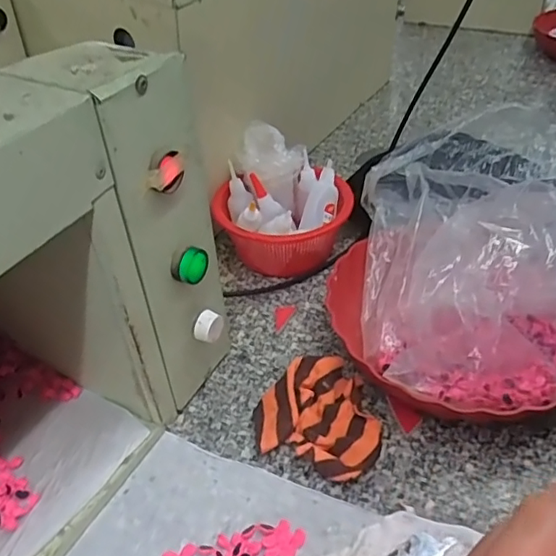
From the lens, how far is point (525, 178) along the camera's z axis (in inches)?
23.31

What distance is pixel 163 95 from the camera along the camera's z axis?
363 millimetres

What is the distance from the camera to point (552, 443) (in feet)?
1.513

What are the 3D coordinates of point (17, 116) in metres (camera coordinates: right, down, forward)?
(-0.133, -0.082, 0.291)

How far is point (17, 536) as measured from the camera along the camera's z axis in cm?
40.0

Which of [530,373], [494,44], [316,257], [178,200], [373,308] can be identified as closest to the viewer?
[178,200]

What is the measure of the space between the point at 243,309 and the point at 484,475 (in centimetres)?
27.9

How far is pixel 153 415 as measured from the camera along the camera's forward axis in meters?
0.470

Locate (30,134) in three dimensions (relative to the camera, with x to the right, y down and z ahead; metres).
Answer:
(-0.122, -0.071, 0.282)

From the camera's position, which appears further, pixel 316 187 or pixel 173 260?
pixel 316 187

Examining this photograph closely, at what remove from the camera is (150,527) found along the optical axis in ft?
1.383

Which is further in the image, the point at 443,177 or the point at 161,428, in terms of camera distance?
the point at 443,177

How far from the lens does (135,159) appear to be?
0.354 metres

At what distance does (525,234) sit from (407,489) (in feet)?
0.718

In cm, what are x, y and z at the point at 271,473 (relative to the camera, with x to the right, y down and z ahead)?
(-0.5, 15.5, 45.1)

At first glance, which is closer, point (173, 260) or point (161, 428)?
point (173, 260)

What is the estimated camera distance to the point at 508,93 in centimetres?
100.7

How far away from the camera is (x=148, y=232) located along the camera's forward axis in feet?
1.280

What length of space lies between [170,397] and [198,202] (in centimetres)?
16.2

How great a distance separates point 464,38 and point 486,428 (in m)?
0.993

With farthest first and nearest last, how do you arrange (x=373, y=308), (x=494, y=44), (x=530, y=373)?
1. (x=494, y=44)
2. (x=373, y=308)
3. (x=530, y=373)

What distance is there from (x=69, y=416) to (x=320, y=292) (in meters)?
0.278

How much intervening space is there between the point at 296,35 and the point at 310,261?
0.972m
